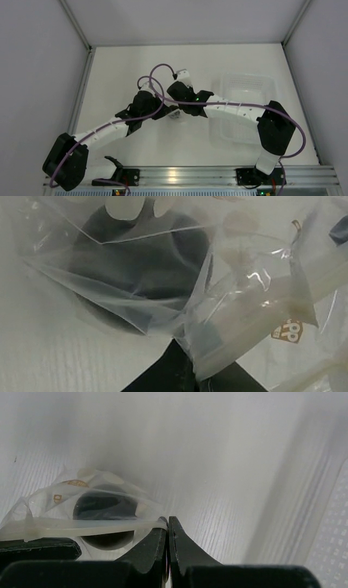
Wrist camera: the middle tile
[request] What's the depth of the zip-top bag at <117, 256> in this frame? I need it in centimeters. Just the number.
[reply] 21.8
[request] Gripper needs to go left or right to reach the zip-top bag at <117, 256>?
[reply] left
